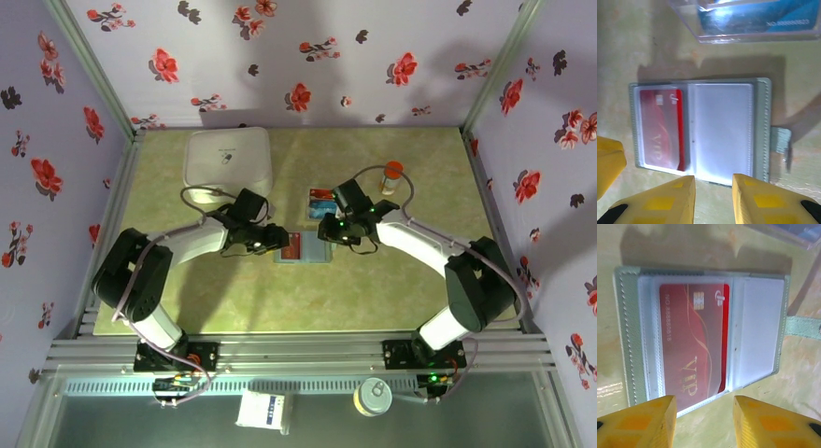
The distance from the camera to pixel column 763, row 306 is 16.0 cm.
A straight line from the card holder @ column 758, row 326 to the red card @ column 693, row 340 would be 6.8 cm long.
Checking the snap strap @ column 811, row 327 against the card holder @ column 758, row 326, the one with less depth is the card holder.
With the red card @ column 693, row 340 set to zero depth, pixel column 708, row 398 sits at 2.2 cm.
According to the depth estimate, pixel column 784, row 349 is 21.5 cm from the camera.
